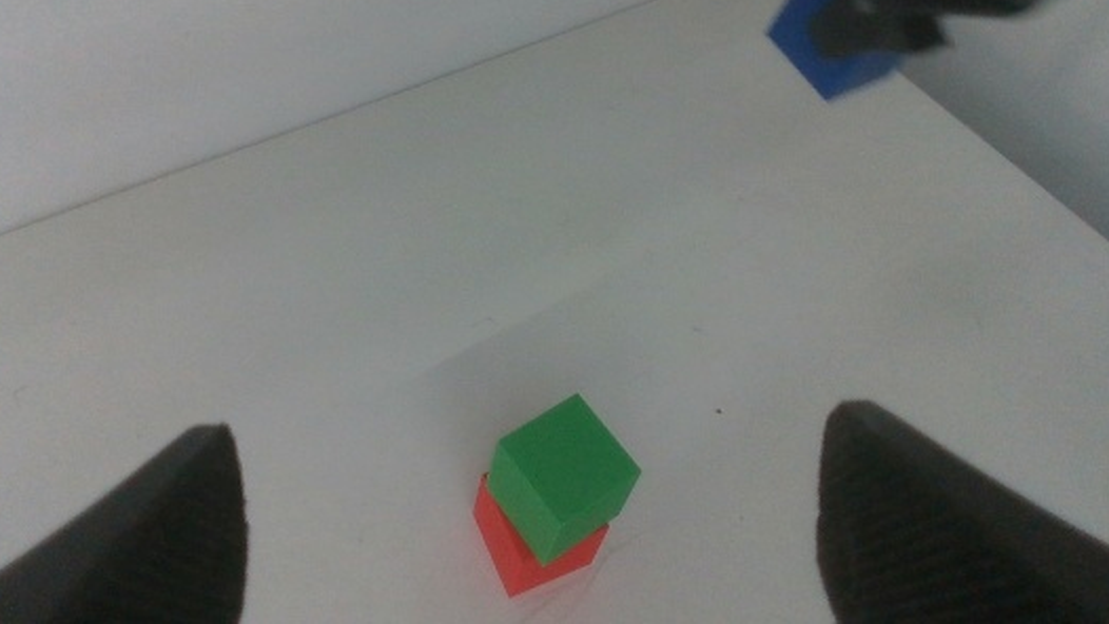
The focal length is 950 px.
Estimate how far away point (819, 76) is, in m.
0.46
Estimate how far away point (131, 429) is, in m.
0.56
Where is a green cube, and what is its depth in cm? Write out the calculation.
Pixel: (561, 469)
Edges: (525, 424), (597, 528)
Size in the image = sqrt((597 - 525)^2 + (528 - 424)^2) = 126 px
True size: about 6.0 cm
Depth = focal length * true size / size in the image = 950 * 6.0 / 126 = 45.2 cm
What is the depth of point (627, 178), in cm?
72.9
